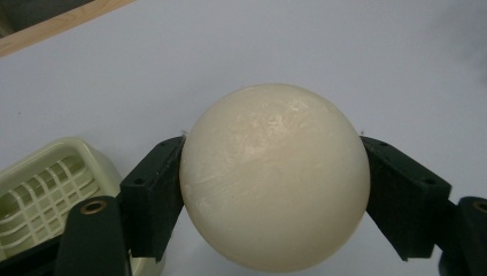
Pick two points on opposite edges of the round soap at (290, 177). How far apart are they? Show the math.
Real span ≈ 6.0 cm
Edge pixels: (180, 177), (369, 177)
Apparent span = 369 - 180 = 189 px
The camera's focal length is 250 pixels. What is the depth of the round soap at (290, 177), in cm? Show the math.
Depth = focal length × real span / apparent span = 250 × 6.0 / 189 = 7.9 cm
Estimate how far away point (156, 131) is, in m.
0.224
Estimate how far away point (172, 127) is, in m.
0.225
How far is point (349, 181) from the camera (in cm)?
7.5
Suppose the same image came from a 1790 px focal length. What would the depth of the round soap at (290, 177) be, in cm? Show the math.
Depth = focal length × real span / apparent span = 1790 × 6.0 / 189 = 56.8 cm
